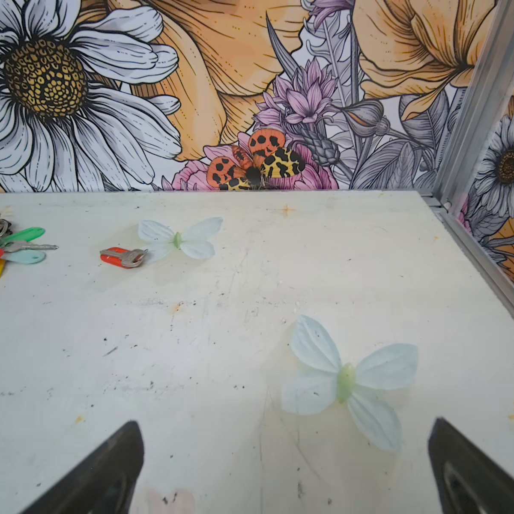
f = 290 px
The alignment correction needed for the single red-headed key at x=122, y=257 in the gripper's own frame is 17.2 centimetres to the left and 4.0 centimetres down.
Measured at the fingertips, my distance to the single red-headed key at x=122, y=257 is 28.6 centimetres.
